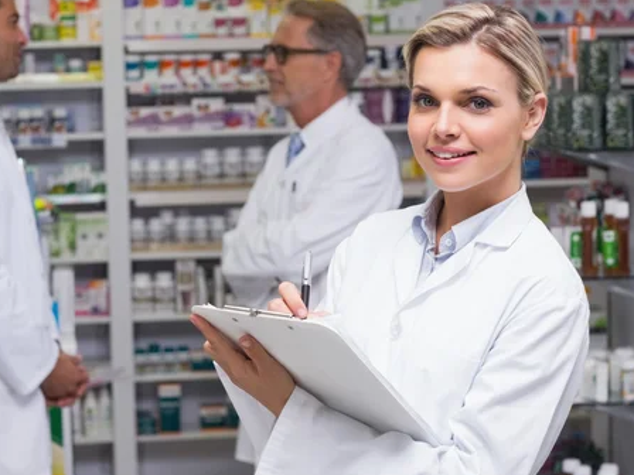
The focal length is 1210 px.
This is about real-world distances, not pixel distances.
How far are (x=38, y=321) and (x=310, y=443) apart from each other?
1.75m

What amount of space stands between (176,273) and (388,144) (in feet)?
8.51

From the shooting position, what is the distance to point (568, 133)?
3571 millimetres

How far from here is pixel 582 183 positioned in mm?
6323

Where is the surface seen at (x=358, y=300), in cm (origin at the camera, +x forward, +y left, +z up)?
(186, -6, -10)

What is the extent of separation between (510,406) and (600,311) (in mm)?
4279

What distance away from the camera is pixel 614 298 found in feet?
13.6

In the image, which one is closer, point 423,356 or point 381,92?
point 423,356

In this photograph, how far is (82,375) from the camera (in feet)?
11.3

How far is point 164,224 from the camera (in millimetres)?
6178

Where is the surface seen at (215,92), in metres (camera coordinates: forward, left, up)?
(6.23, 0.52, 0.75)

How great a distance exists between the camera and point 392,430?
1639 mm

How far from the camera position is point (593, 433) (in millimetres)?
4405

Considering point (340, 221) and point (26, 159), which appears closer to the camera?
point (340, 221)

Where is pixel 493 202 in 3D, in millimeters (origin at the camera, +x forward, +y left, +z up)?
(1797, -261, 51)

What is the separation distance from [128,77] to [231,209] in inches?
33.9

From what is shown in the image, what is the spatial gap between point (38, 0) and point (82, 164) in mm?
970

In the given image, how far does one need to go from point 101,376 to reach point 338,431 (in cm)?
197

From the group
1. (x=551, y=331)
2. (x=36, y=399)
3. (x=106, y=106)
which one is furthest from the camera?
(x=106, y=106)

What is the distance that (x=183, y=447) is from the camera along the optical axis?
6.61 metres

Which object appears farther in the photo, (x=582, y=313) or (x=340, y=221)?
(x=340, y=221)

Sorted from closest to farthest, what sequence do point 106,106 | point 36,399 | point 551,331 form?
1. point 551,331
2. point 36,399
3. point 106,106

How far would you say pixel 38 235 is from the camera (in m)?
3.47
